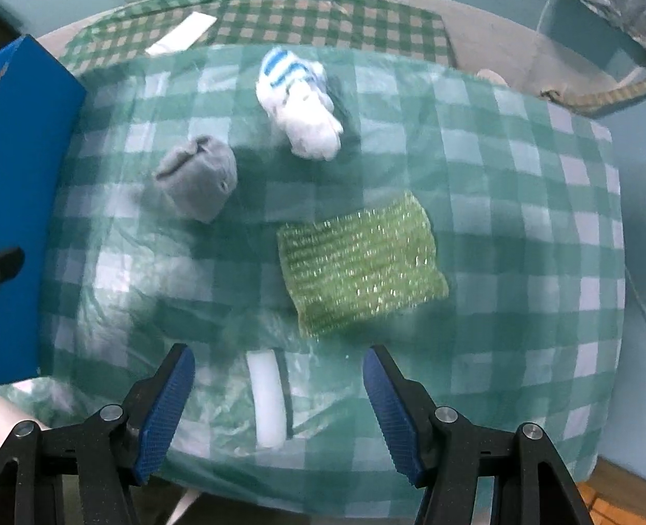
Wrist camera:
The point at x=115, y=149 or the point at x=16, y=227: which one is nearer the camera? the point at x=16, y=227
What's the camera depth reading for the point at x=522, y=133? 24.1 cm
At what distance from the camera does the point at x=180, y=481 appear? 19.1 cm
what is distance of the point at x=192, y=304 to the camera 21.3 cm
Need depth of the point at x=496, y=365 from the camera. 21.2 cm
